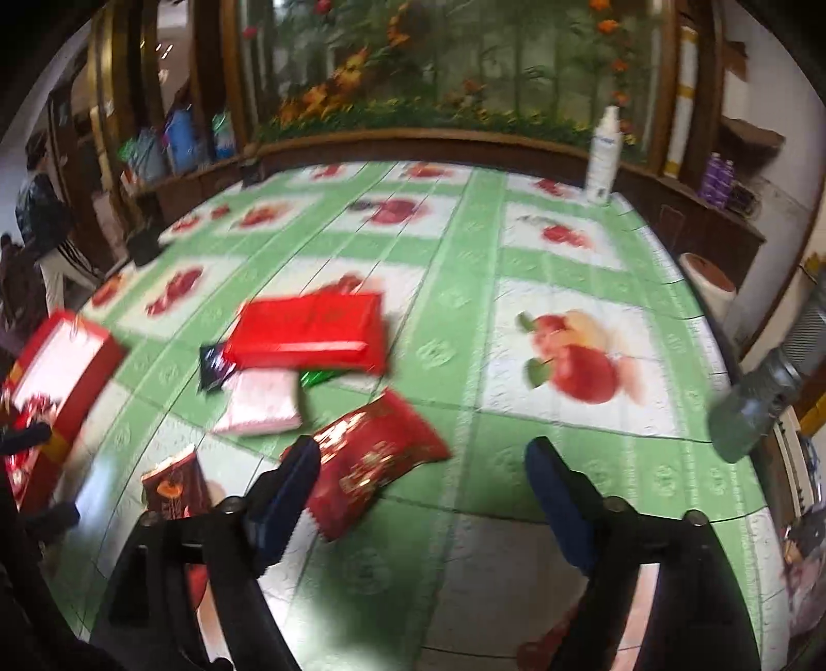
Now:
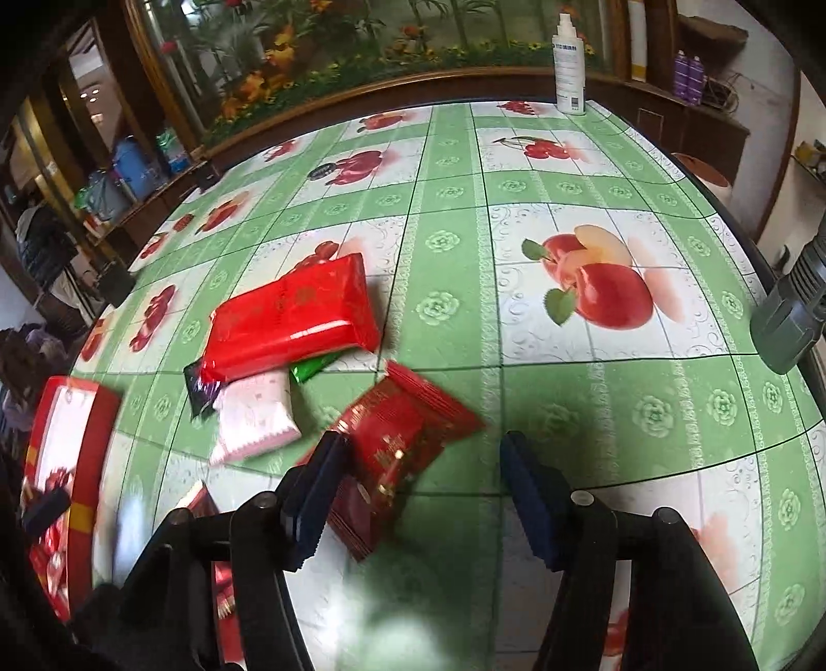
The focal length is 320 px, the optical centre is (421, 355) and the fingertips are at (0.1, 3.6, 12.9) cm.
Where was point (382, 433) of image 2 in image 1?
[370, 442]
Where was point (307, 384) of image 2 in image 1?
[313, 389]
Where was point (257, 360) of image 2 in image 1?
[275, 357]
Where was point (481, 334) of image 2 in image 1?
[466, 382]
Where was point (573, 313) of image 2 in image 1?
[547, 381]
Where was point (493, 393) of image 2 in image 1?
[465, 431]
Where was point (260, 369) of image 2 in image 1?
[276, 366]
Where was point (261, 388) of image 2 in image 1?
[274, 381]
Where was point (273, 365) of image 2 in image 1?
[288, 365]
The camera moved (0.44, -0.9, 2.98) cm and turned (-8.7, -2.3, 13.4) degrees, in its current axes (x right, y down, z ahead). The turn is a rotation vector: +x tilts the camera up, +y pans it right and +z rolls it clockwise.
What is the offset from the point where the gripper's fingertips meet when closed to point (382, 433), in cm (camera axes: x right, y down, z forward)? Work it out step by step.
Same point in image 1: (370, 442)
Lens distortion: small
Corrected for the turn = (370, 442) rotated by (8.7, 2.3, -13.4) degrees = (400, 399)
Shift in y = 399 − 433 = -34 px
Pixels from centre = 399 − 355 = 44 px
Depth = (focal length × move down − pixels from centre × move ahead) / shift = (320 × (-0.9) − 44 × 2.98) / (-34) = (-288 − 131.12) / (-34) = -419.12 / (-34) = 12.3 cm
Right of the camera = (x − centre x) × depth / focal length = (382 − 421) × 12.3 / 320 = -1.5 cm
Down from the camera = (y − centre y) × depth / focal length = (433 − 355) × 12.3 / 320 = 3.0 cm
From the fingertips = (right, down, depth) − fingertips = (-1.5, 3.0, 12.3) − (0.1, 3.6, 12.9) = (-1.6, -0.6, -0.6) cm
Would the fingertips close on that exact spot? yes
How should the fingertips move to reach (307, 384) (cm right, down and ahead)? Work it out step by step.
Same point in image 1: (313, 389)
Lens distortion: small
Corrected for the turn = (313, 389) rotated by (8.7, 2.3, -13.4) degrees = (333, 363)
Shift in x = 333 − 307 = 26 px
Pixels from centre = 333 − 421 = -88 px
Depth = (focal length × move right − pixels from centre × move ahead) / shift = (320 × 0.44 − (-88) × 2.98) / 26 = (140.8 − (-262.24)) / 26 = 403.04 / 26 = 15.5 cm
Right of the camera ≈ -5.8 cm
Down from the camera ≈ 1.5 cm
From the fingertips = (right, down, depth) − fingertips = (-5.8, 1.5, 15.5) − (0.1, 3.6, 12.9) = (-5.9, -2.1, 2.6) cm
Would the fingertips close on that exact spot? no
